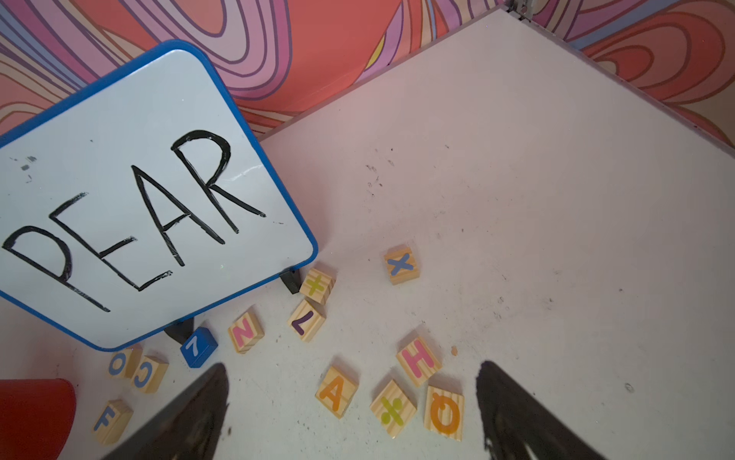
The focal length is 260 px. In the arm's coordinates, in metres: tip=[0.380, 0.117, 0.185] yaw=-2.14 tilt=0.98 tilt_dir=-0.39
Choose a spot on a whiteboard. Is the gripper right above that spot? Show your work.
Whiteboard: pixel (151, 219)
Going straight down, the gripper lands at: (405, 377)
Error right in the picture ≈ -0.225 m
Error up in the picture ≈ 0.123 m
Picture right, in the arm's axes = (cos(yaw), sin(yaw)) = (cos(-2.14), sin(-2.14)) = (-0.539, -0.842)
Picture up, in the arm's axes = (-sin(yaw), cos(yaw)) = (0.842, -0.539)
Move = error right × picture right + error up × picture up = -0.225 × (-0.539, -0.842) + 0.123 × (0.842, -0.539) = (0.225, 0.123) m
New position = tip + move = (0.380, 0.117) + (0.225, 0.123) = (0.605, 0.240) m
Distance to move = √(0.225² + 0.123²) = 0.256 m
Lined up (within 0.02 m)? 0.256 ≥ 0.02, so no
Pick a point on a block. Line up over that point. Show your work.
Block: pixel (394, 409)
Going straight down, the gripper lands at: (405, 377)
Error right in the picture ≈ -0.010 m
Error up in the picture ≈ -0.023 m
Picture right, in the arm's axes = (cos(yaw), sin(yaw)) = (cos(-2.14), sin(-2.14)) = (-0.539, -0.842)
Picture up, in the arm's axes = (-sin(yaw), cos(yaw)) = (0.842, -0.539)
Move = error right × picture right + error up × picture up = -0.010 × (-0.539, -0.842) + (-0.023) × (0.842, -0.539) = (-0.014, 0.021) m
New position = tip + move = (0.380, 0.117) + (-0.014, 0.021) = (0.366, 0.138) m
Distance to move = √((-0.014)² + 0.021²) = 0.025 m
Lined up already (within 0.02 m)? 0.025 ≥ 0.02, so no
